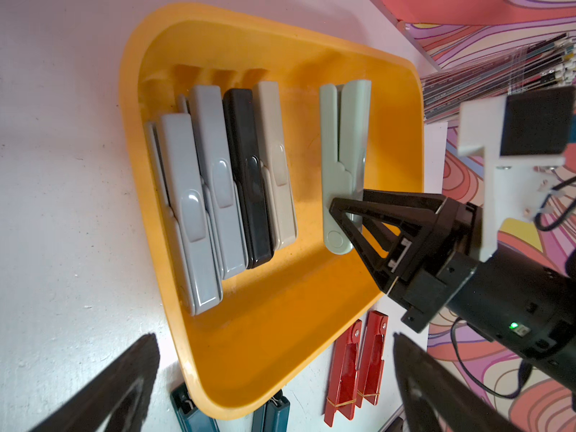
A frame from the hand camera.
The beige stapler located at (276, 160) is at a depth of 0.21 m.
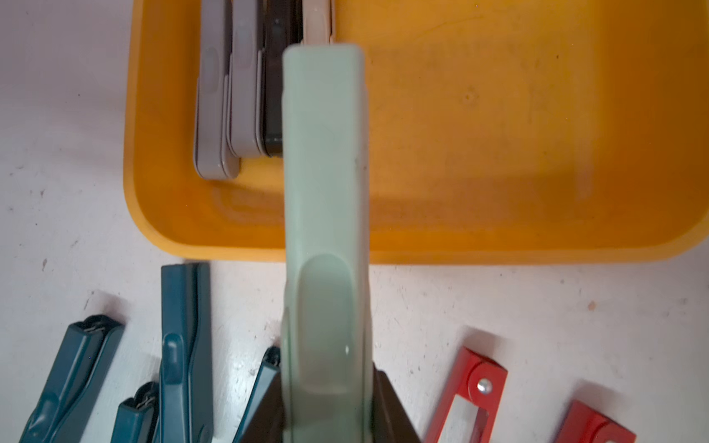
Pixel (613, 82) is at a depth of 0.23 m.
